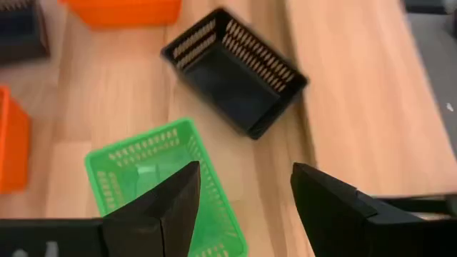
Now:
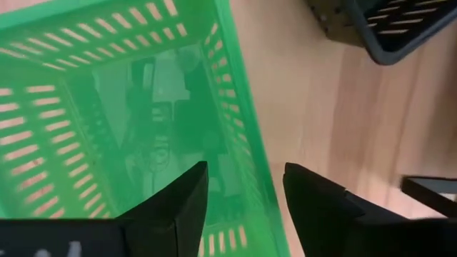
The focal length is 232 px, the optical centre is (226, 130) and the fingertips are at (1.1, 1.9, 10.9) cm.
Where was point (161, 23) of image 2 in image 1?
[169, 139]
